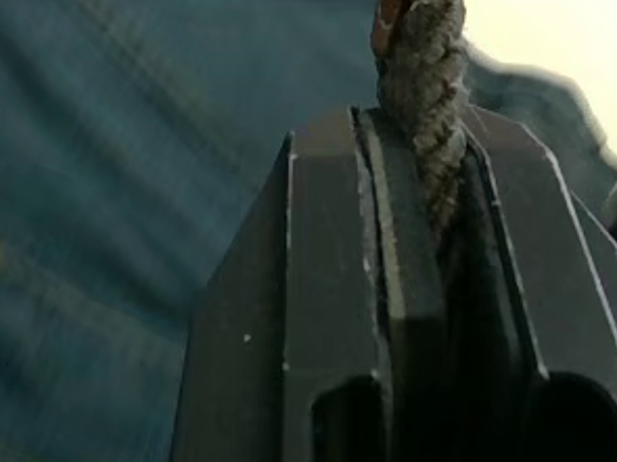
Q: Where along the depth axis is point 536,80, counting from the camera? Answer in inches. Just the number.
A: 15.4
Q: Where along the depth axis is point 601,295, counting from the camera? Answer in inches. Just the number.
A: 2.5
Q: Where along the depth axis is point 93,174, counting from the camera? Answer in inches. Just the number.
A: 8.7
